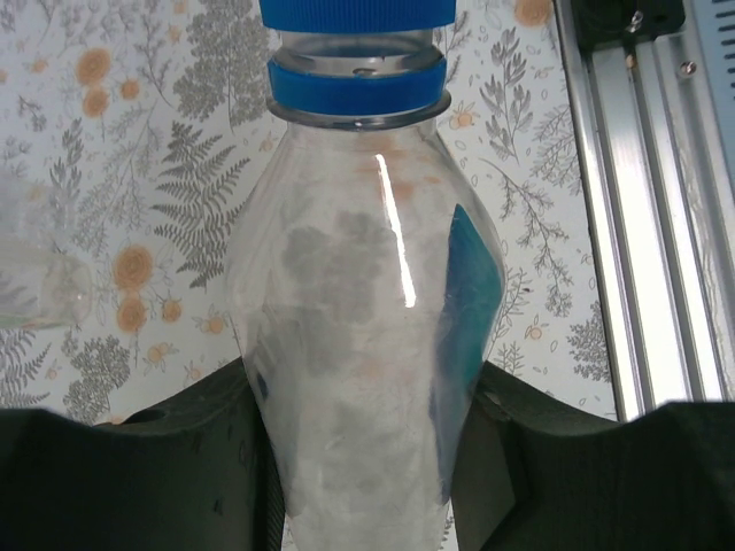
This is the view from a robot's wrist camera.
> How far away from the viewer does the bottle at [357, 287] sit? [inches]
2.9 inches
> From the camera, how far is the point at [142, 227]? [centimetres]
39.6 centimetres
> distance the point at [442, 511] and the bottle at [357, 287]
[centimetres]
7.5 centimetres
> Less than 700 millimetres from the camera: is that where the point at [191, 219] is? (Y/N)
Y
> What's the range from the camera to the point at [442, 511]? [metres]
0.116 metres
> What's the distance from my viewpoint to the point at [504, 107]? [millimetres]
344 millimetres
